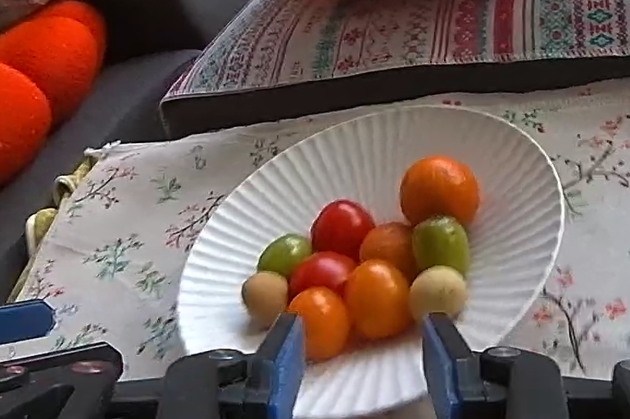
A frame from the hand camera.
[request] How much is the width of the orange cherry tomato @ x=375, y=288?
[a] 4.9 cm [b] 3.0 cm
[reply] [b] 3.0 cm
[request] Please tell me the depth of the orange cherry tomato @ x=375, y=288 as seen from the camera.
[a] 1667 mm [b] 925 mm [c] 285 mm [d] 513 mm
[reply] [c] 285 mm
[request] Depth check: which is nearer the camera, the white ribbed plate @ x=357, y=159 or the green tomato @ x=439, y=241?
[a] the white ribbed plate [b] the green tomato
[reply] [b] the green tomato
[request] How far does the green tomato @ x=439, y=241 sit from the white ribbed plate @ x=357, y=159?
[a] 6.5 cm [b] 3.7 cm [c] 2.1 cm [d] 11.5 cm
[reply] [d] 11.5 cm
